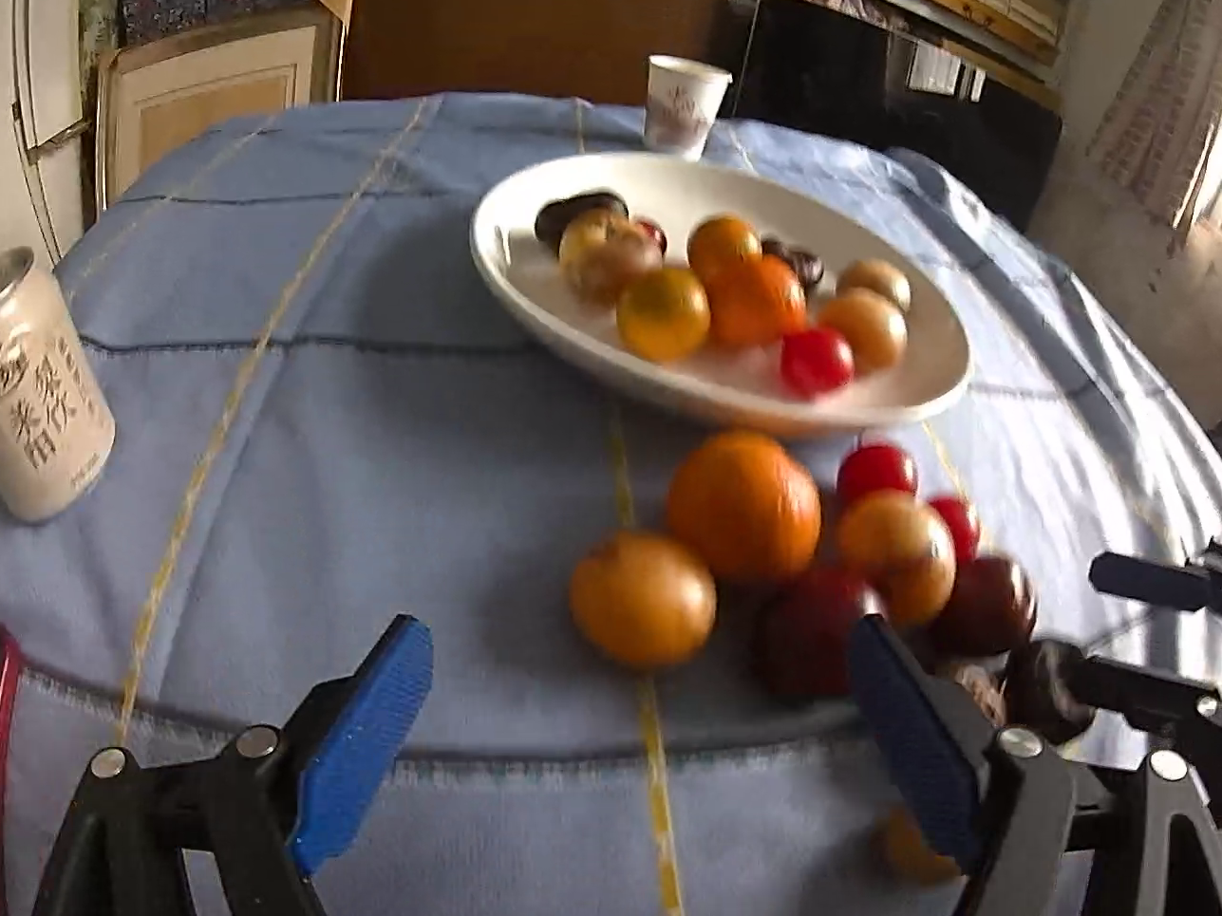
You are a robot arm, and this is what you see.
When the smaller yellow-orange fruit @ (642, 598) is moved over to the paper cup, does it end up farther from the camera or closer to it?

farther

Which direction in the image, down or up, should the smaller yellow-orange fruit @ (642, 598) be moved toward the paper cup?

up

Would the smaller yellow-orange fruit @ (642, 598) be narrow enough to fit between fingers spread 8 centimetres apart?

yes

